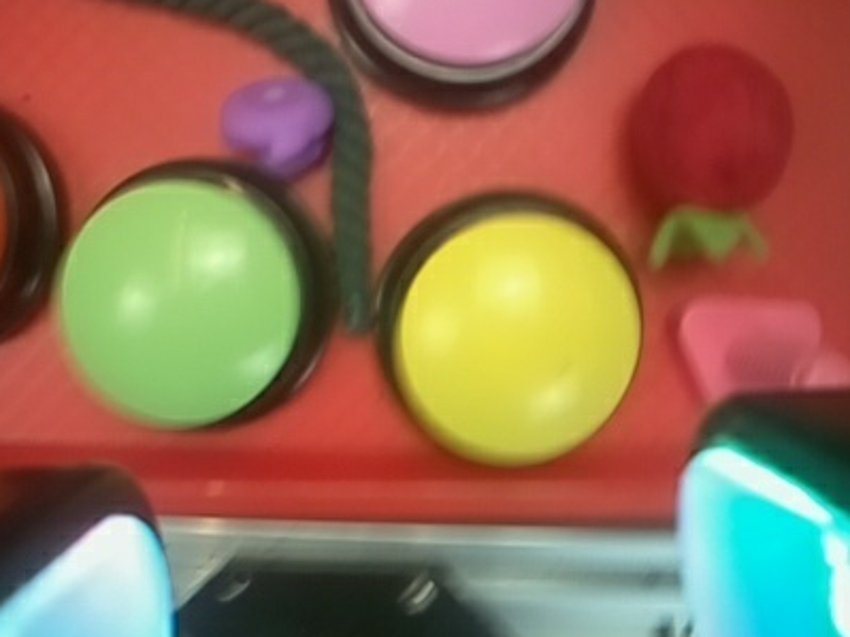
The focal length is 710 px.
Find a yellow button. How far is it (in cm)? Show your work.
Position in the image: (518, 331)
Endpoints: (427, 429), (607, 248)
Apparent span = √((607 − 427)² + (429 − 248)²) = 255 px
Actual span ≈ 7.4 cm
Distance from the camera = focal length × actual span / apparent span = 710 × 7.4 / 255 = 20.6 cm
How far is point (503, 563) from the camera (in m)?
0.229
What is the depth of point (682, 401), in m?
0.233
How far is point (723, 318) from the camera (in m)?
0.224
